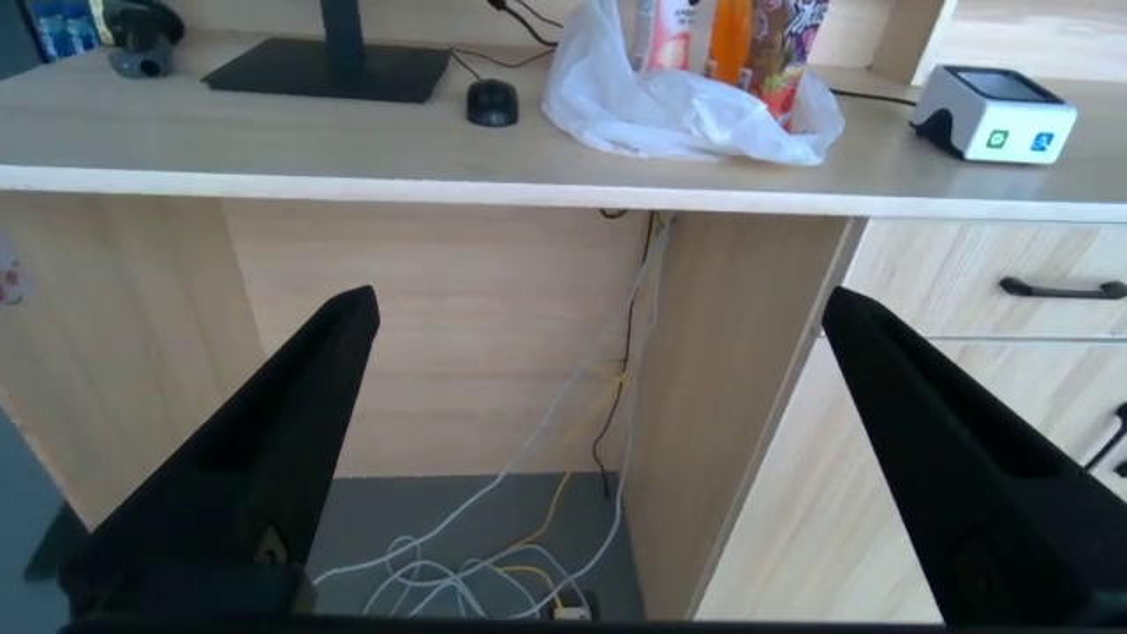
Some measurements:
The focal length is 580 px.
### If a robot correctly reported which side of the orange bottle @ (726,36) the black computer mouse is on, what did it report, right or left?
Left

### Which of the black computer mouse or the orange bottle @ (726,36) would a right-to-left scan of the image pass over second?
The black computer mouse

